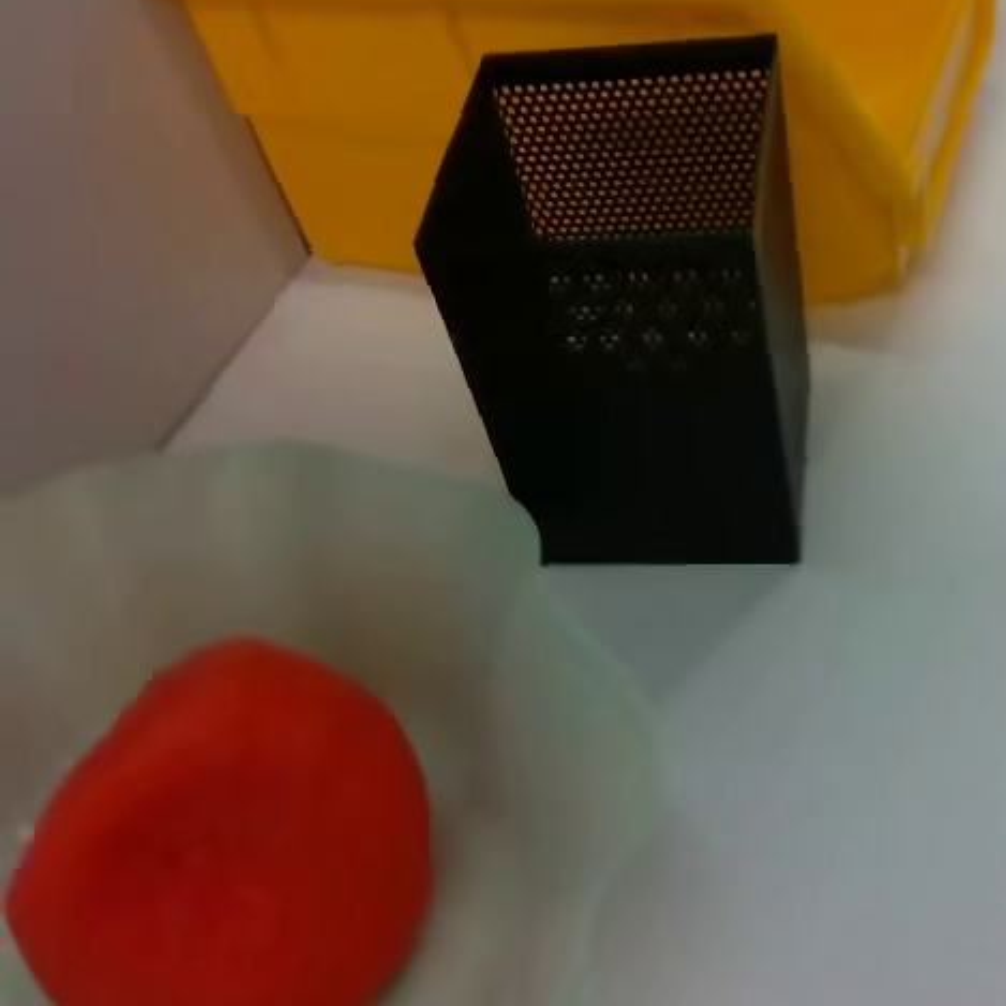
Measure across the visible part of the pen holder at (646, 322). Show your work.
True span: about 12.9 cm
Edges: (593, 47), (631, 562)
Apparent span = sqrt((631 - 593)^2 + (562 - 47)^2) = 516 px
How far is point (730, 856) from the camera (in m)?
0.289
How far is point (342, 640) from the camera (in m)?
0.319
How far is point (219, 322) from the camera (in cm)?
41.9
